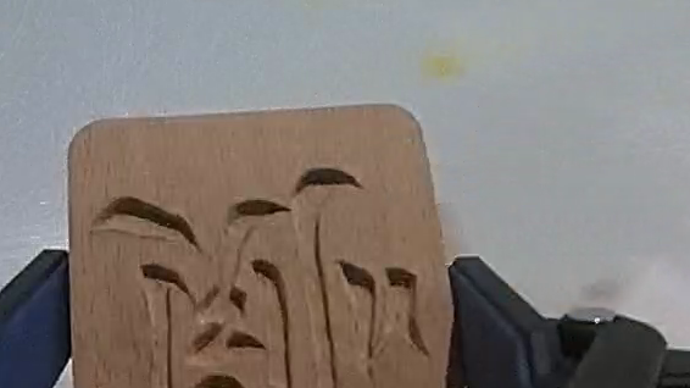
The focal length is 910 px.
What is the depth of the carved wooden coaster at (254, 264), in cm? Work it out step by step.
Real size ≈ 5.5 cm
Opposite edges: (73, 327), (451, 310)
Size in pixels = √((451 − 73)² + (327 − 310)²) = 378 px
Depth = focal length × real size ÷ size in pixels = 910 × 5.5 ÷ 378 = 13.2 cm
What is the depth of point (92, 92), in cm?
29.8
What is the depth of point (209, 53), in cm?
31.7
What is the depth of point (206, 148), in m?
0.138
